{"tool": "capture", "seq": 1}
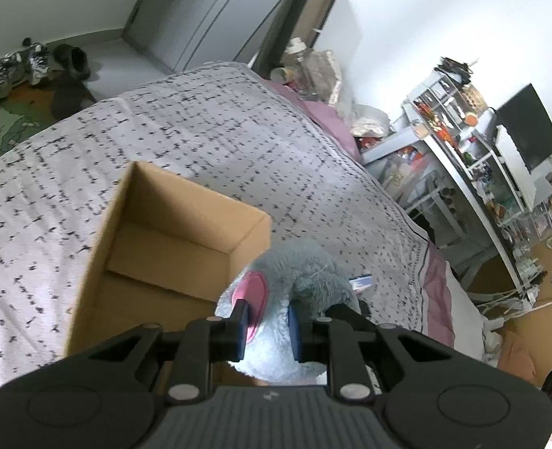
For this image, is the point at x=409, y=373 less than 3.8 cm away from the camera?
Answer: no
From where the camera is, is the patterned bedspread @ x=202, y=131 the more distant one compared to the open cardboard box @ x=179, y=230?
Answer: yes
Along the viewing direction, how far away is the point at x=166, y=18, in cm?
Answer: 114.4
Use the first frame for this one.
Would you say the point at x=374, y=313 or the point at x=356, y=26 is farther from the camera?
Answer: point at x=356, y=26
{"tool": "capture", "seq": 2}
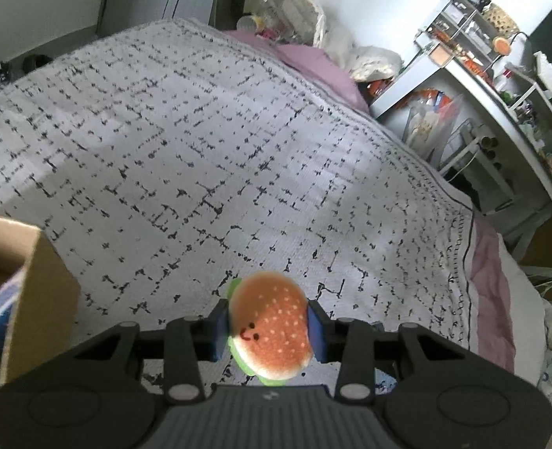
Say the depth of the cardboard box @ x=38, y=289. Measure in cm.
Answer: 10.7
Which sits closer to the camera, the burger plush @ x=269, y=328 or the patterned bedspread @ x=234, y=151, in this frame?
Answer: burger plush
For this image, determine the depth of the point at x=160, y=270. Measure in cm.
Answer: 21.9
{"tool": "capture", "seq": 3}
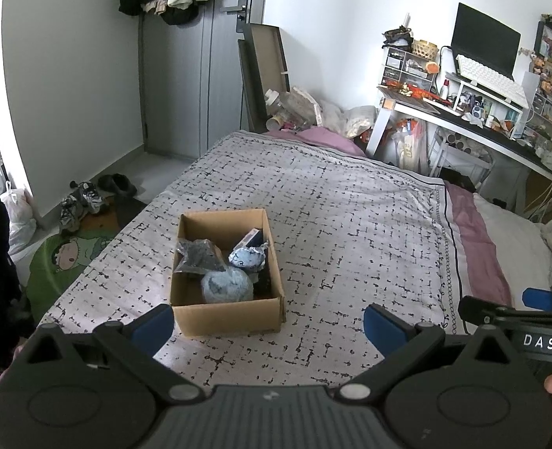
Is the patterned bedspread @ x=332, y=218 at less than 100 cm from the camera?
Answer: yes
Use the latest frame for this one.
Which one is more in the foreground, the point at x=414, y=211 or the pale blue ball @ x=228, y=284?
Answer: pale blue ball @ x=228, y=284
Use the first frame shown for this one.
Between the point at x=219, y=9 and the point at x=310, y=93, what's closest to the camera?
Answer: point at x=310, y=93
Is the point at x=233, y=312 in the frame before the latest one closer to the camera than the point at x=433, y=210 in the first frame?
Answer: yes
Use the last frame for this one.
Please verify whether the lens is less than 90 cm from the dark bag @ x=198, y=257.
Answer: yes
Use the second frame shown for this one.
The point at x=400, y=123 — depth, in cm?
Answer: 89.0
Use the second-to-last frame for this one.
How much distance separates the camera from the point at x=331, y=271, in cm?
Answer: 28.5
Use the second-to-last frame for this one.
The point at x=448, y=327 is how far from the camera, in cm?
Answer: 32.3
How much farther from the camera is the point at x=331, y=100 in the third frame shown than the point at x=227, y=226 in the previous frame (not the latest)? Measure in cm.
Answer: 107.5
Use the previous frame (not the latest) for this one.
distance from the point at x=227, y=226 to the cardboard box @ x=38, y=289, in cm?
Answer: 17.7
